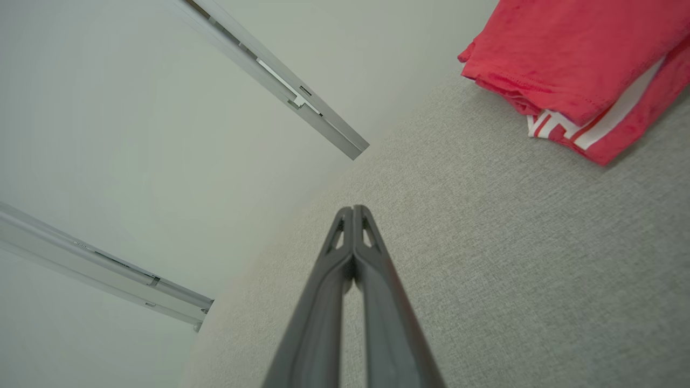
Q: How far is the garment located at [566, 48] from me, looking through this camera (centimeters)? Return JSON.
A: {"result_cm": 18.5}
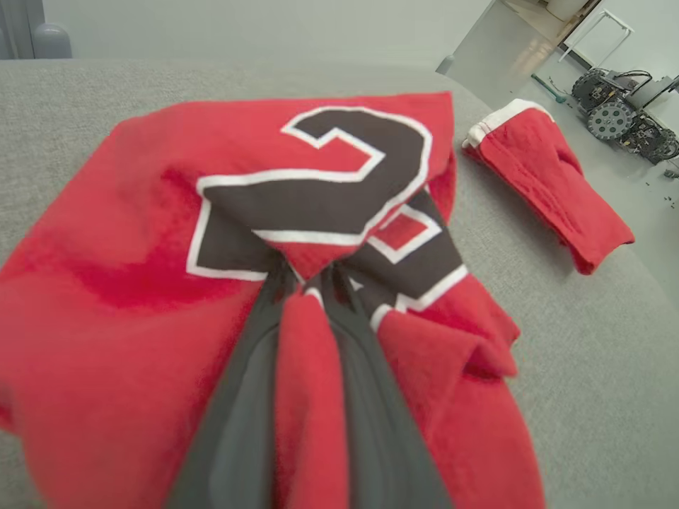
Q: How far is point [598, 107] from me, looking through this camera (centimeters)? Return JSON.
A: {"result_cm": 209.7}
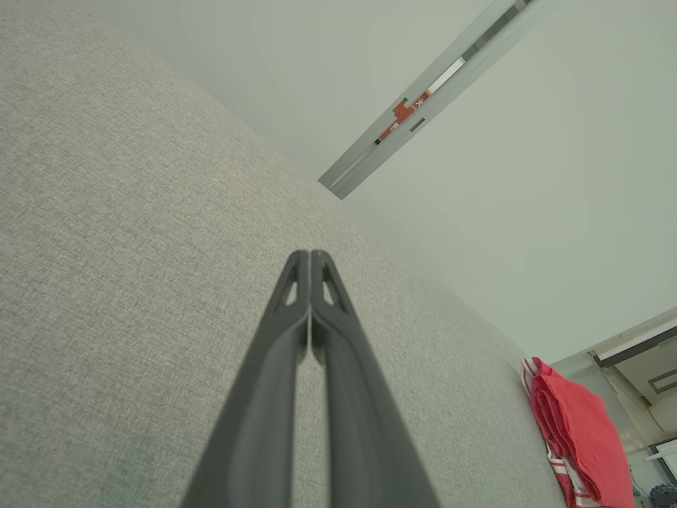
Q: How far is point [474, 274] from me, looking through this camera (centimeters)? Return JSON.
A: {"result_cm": 97.4}
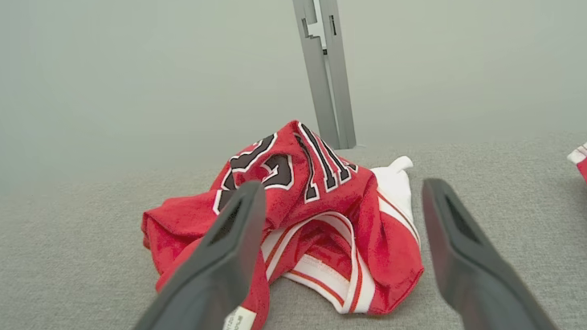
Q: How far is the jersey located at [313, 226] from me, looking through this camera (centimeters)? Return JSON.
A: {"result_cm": 30.3}
